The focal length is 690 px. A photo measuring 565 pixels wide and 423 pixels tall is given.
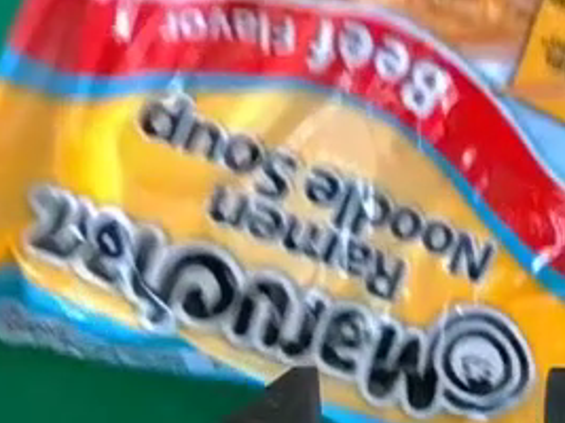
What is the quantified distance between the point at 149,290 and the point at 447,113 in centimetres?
6.1

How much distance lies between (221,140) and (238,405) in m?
0.06

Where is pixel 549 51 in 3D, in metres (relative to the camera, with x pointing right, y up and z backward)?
(0.051, 0.031, -0.128)

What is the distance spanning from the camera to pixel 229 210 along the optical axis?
119 mm

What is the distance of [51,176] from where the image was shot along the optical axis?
122 millimetres

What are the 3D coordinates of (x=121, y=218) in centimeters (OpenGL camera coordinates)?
(-2.6, -0.2, -11.9)

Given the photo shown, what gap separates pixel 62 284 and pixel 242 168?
3.5 cm

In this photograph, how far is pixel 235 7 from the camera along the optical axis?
0.404 ft

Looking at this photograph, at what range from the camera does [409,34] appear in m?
0.12

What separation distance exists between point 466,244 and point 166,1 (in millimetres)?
68

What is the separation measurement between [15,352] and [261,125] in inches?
2.65

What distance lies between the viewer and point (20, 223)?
12.2 centimetres

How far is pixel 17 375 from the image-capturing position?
139 millimetres

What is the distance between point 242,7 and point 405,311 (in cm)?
6.1

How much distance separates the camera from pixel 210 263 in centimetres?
11.8

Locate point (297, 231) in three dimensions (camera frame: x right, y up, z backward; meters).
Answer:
(0.003, -0.004, -0.120)

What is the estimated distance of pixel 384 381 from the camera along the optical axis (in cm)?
12.1

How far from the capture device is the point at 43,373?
0.14 metres
